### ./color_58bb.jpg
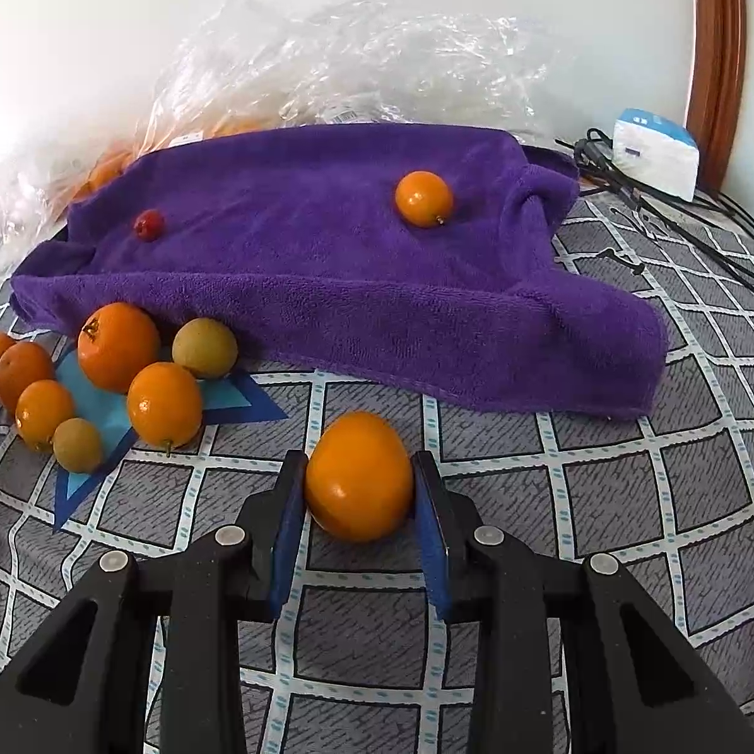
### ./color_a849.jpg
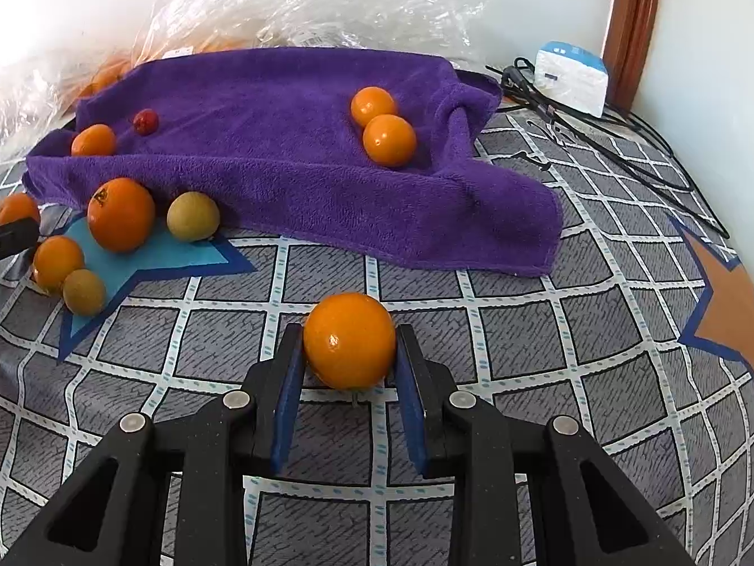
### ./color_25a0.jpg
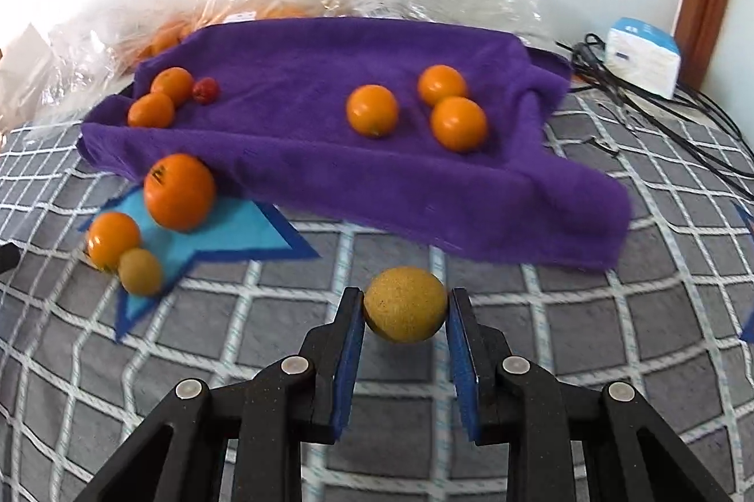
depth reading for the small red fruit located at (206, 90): 23.8 centimeters
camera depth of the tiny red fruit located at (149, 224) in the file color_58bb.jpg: 22.9 centimeters
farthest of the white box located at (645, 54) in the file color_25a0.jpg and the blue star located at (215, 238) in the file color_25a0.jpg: the white box
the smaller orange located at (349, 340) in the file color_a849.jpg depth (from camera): 9.7 centimeters
